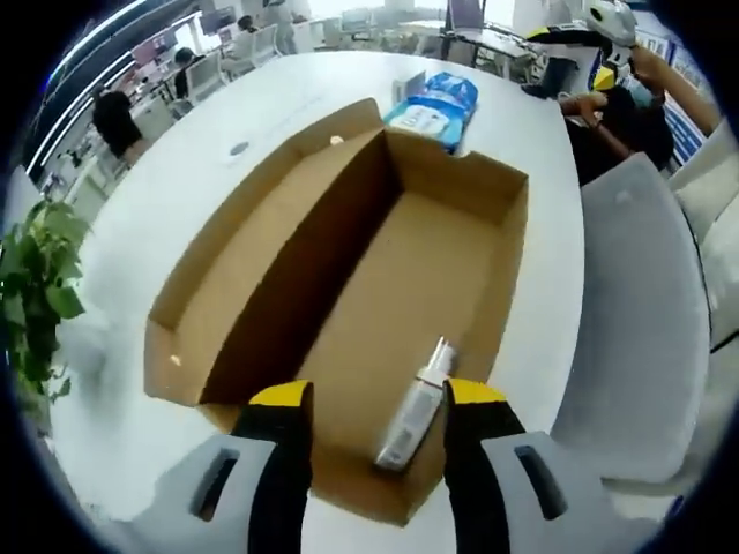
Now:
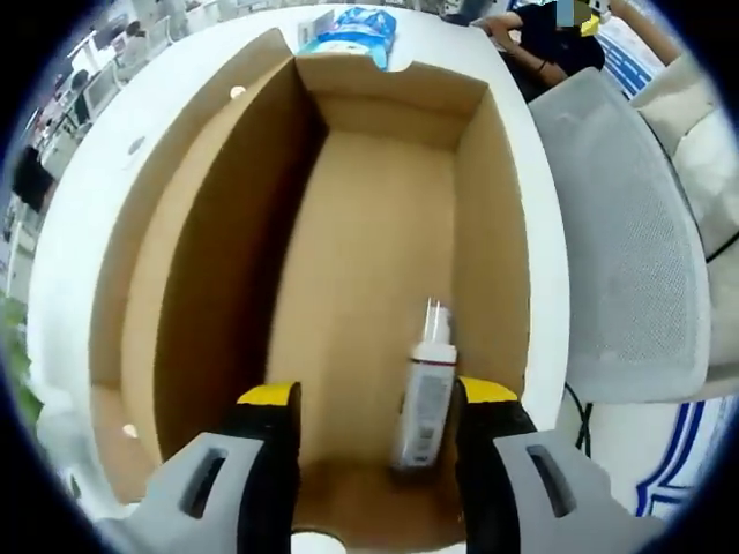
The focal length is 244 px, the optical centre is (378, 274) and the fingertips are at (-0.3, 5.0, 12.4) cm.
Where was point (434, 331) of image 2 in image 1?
[438, 362]
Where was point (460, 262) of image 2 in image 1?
[475, 316]
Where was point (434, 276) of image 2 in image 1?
[454, 323]
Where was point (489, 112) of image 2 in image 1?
[523, 201]
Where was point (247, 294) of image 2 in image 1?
[309, 303]
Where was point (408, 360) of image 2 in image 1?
[413, 377]
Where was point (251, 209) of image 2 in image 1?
[331, 241]
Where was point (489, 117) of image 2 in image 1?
[521, 205]
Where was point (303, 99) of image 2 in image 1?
[387, 161]
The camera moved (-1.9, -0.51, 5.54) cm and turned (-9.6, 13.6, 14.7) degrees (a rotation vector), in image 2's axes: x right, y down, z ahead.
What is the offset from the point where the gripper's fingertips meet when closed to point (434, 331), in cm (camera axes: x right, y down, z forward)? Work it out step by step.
Same point in image 1: (438, 362)
Lens distortion: too large to triangulate
Depth by eye ~ 14.4 cm
Right of the camera ~ 3.4 cm
Down from the camera ~ 3.5 cm
Offset = (right, down, depth) - fingertips = (3.4, 3.5, 14.4) - (-0.3, 5.0, 12.4) = (3.7, -1.5, 2.0) cm
Is that point where the fingertips would close? no
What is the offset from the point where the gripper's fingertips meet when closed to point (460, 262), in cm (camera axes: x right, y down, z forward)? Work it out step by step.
Same point in image 1: (475, 316)
Lens distortion: too large to triangulate
Depth by eye ~ 17.2 cm
Right of the camera ~ 6.0 cm
Down from the camera ~ -0.9 cm
Offset = (right, down, depth) - fingertips = (6.0, -0.9, 17.2) - (-0.3, 5.0, 12.4) = (6.3, -5.9, 4.8) cm
Is that point where the fingertips would close? no
